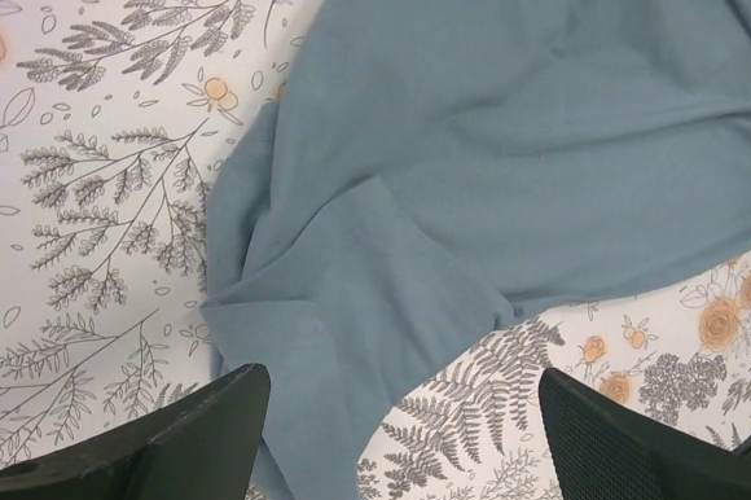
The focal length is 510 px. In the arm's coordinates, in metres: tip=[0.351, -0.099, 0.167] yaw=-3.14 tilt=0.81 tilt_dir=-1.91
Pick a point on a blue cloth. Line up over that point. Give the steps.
Blue cloth: pixel (468, 167)
Going straight down, the gripper lands at: (323, 320)
Error right in the picture ≈ 0.092 m
Error up in the picture ≈ 0.085 m
Picture right, in the arm's axes = (cos(yaw), sin(yaw)) = (cos(-3.14), sin(-3.14)) = (-1.000, -0.002)
Picture up, in the arm's axes = (-sin(yaw), cos(yaw)) = (0.002, -1.000)
Move = error right × picture right + error up × picture up = 0.092 × (-1.000, -0.002) + 0.085 × (0.002, -1.000) = (-0.092, -0.085) m
Goal = tip + move = (0.351, -0.099) + (-0.092, -0.085) = (0.259, -0.184) m
Length of the move = √((-0.092)² + (-0.085)²) = 0.125 m
Lined up before the move (within 0.02 m)? 0.125 ≥ 0.02, so no
